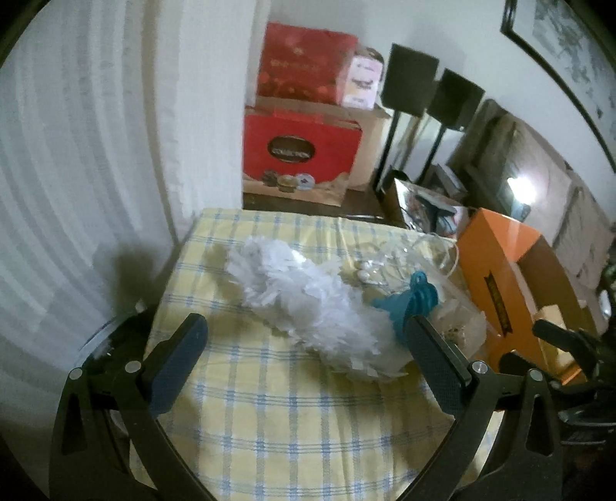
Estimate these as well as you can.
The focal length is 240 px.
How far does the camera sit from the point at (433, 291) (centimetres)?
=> 20.6
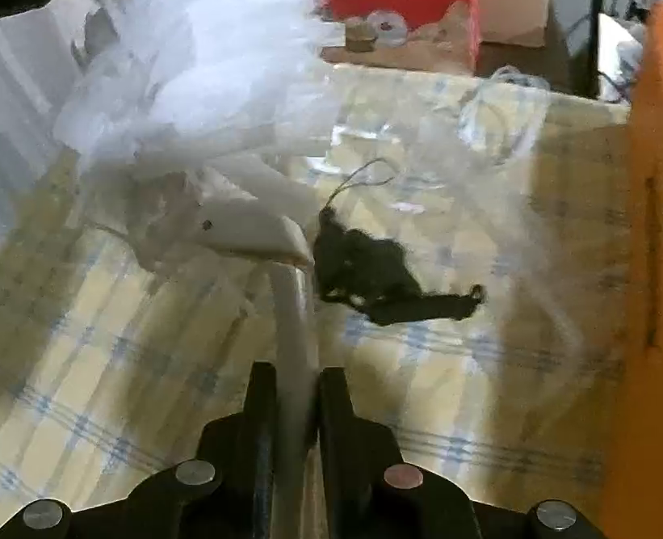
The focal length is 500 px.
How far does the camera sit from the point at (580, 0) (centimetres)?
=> 78.4
